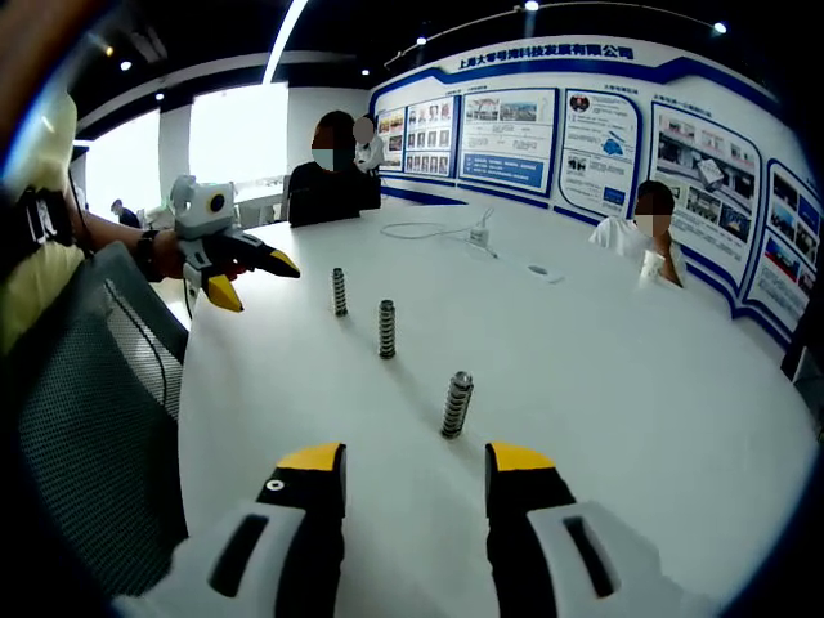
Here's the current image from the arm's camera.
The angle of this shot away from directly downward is 60°.
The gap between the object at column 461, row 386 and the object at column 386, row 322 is 9.1 cm.
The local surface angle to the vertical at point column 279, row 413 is 90°.
